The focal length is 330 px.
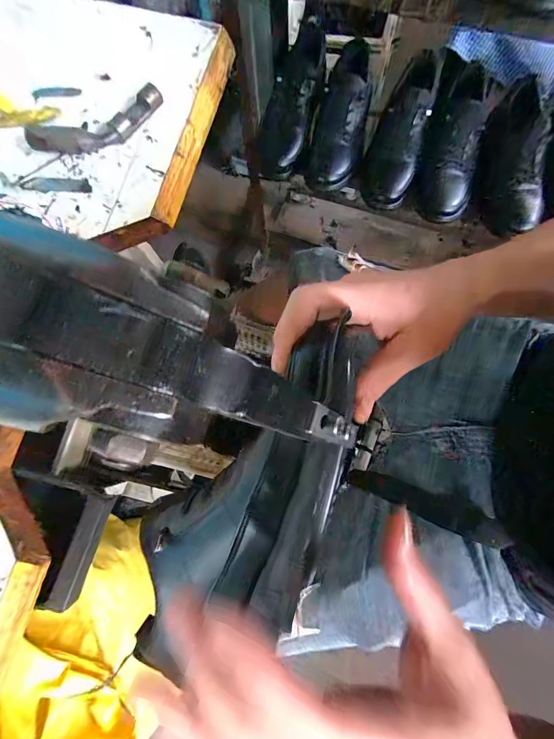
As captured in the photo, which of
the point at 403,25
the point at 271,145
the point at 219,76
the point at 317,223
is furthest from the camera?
the point at 317,223

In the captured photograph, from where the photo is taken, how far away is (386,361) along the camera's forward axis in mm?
216

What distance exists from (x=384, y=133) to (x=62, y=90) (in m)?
0.53

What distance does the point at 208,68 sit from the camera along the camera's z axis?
16.87 inches

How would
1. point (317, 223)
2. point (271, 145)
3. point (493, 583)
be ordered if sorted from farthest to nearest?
point (317, 223) → point (271, 145) → point (493, 583)

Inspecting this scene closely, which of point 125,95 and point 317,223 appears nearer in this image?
point 125,95

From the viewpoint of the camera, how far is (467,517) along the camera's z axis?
39.3cm

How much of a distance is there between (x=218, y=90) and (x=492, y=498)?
62.7cm

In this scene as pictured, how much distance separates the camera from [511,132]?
0.60 metres

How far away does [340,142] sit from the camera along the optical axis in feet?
2.13

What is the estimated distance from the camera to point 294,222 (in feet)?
3.96

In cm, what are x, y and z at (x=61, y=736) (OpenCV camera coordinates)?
(-39.7, 67.6, 61.1)

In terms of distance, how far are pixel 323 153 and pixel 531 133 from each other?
367mm

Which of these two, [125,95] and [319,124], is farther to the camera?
[319,124]

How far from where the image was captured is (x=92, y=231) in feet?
1.25

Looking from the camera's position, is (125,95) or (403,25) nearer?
(125,95)

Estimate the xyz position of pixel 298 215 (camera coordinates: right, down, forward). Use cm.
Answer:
(7.9, -55.6, 119.4)

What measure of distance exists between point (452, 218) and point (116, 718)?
3.647ft

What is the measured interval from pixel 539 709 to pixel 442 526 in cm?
32.4

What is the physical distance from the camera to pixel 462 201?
2.020 feet

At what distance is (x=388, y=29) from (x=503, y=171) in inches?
12.69

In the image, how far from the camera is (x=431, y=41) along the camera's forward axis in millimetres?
553

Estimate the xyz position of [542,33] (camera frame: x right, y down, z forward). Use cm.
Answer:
(31.3, -39.5, 39.0)
